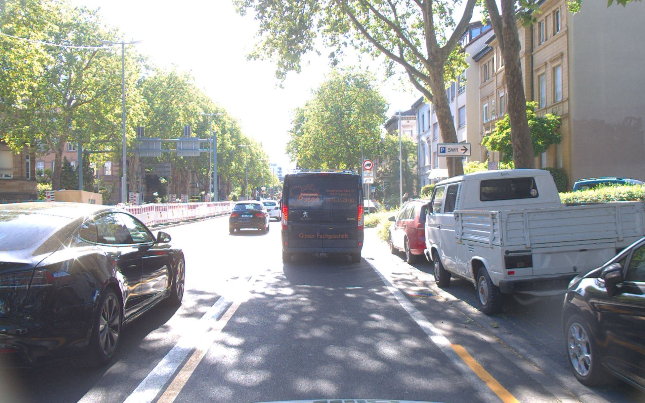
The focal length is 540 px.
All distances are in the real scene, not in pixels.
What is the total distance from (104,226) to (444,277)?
596cm

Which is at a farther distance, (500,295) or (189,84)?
(189,84)

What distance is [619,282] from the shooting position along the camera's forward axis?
12.8 ft

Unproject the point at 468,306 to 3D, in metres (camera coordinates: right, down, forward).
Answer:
(2.01, 1.48, 7.77)

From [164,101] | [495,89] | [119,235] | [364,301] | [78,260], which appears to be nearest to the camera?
[78,260]

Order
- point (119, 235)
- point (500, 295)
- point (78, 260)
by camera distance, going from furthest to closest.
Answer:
point (500, 295)
point (119, 235)
point (78, 260)

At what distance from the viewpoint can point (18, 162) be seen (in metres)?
49.3

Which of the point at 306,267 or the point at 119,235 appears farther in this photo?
the point at 306,267

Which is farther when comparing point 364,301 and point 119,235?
point 364,301

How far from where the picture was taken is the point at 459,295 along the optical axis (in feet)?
28.5

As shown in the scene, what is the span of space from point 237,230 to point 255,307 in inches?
732

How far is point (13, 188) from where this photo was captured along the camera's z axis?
160 ft

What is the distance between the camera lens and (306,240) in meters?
12.7

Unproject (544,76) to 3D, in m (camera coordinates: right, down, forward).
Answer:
(12.87, -6.92, 32.24)

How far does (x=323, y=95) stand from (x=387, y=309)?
2494 inches

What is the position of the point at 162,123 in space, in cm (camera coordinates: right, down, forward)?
(-1859, -802, 6105)

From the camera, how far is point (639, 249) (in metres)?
3.92

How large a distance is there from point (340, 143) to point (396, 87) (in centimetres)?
4259

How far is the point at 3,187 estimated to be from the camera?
4823 cm

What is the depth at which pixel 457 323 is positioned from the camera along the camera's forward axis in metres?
6.90

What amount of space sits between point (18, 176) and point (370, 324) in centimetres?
5139

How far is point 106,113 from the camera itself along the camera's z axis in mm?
44900

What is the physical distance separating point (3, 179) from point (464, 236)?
50708 millimetres
